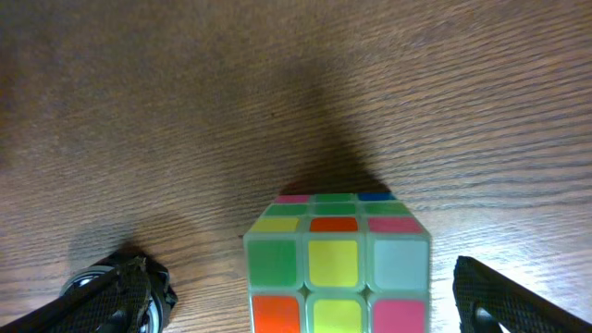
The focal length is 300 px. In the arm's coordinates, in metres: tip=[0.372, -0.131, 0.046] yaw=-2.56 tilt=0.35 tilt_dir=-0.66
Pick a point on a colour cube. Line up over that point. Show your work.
Colour cube: at (338, 244)
Spot straight below the gripper: (292, 275)
Offset right in the image ≈ 0.014 m
Offset up in the image ≈ 0.012 m
Image right, in the arm's axes = (cos(yaw), sin(yaw)) = (cos(-2.56), sin(-2.56)) = (-0.836, -0.549)
Image up, in the arm's axes = (-sin(yaw), cos(yaw)) = (0.549, -0.836)
Move = offset right * image right + offset up * image up = 0.014 * (-0.836, -0.549) + 0.012 * (0.549, -0.836) = (-0.005, -0.018) m
Target = tip + move = (0.372, -0.131) + (-0.005, -0.018) = (0.367, -0.149) m
Length of the move = sqrt((-0.005)^2 + (-0.018)^2) = 0.019 m
Already lined up (within 0.02 m)? 0.019 < 0.02, so yes
